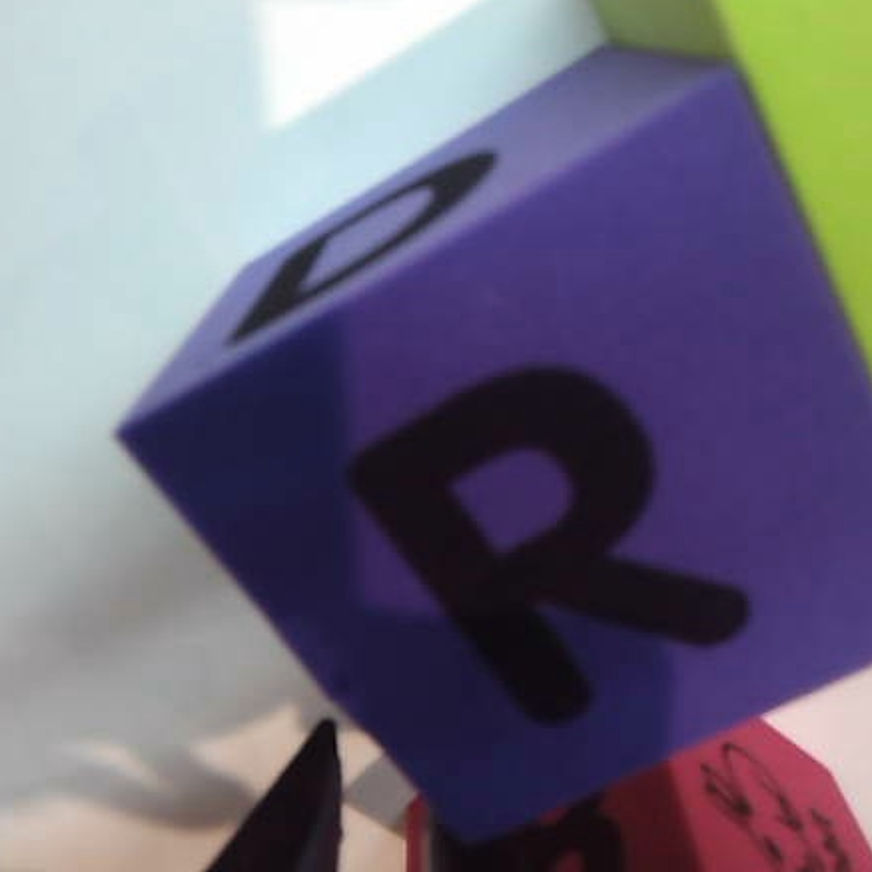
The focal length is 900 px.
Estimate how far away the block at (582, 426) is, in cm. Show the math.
Real span ≈ 4.9 cm
Endpoints: (242, 584), (838, 308)
Span in pixels = √((838 - 242)² + (584 - 308)²) = 657 px
Depth = focal length × real span / span in pixels = 900 × 4.9 / 657 = 6.7 cm
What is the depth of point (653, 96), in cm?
6.2
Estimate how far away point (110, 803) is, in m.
0.15
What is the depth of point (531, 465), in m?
0.07
